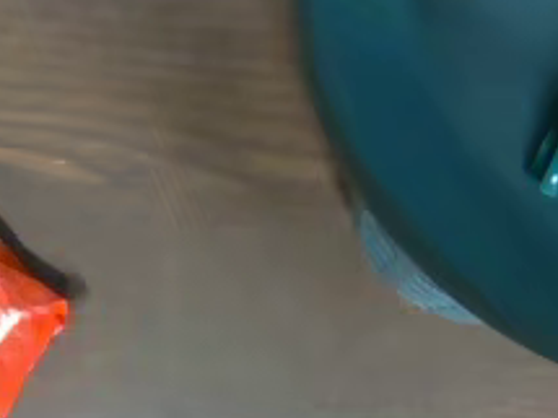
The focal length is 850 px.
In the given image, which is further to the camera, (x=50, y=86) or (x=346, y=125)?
(x=50, y=86)

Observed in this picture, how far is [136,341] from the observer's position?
0.397 meters

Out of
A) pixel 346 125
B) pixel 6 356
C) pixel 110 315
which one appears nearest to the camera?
pixel 346 125

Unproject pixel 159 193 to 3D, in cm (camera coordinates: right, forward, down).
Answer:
(-6.0, 41.4, -0.8)

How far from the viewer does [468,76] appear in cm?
41.4

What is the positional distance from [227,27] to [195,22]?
0.016 meters

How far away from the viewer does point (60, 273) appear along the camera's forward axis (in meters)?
0.401

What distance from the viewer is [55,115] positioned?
0.419 metres

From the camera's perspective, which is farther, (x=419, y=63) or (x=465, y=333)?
(x=465, y=333)

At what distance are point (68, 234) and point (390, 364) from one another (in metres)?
0.165

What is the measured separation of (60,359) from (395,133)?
29.6cm

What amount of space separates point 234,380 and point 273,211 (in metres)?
0.083

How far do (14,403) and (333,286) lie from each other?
161 millimetres

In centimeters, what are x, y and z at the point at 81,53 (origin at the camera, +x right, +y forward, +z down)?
(-10.3, 42.7, -8.1)

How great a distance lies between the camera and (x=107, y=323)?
0.397 meters

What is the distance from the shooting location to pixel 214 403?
393mm

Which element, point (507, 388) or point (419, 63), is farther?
point (507, 388)

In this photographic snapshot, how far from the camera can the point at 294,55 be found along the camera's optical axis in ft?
1.422

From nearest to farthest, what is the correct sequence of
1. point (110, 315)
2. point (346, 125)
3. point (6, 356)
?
point (346, 125), point (6, 356), point (110, 315)

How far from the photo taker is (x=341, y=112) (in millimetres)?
137

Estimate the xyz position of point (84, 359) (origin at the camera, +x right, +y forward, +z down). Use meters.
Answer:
(-0.093, 0.393, 0.072)

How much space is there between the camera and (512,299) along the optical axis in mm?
131
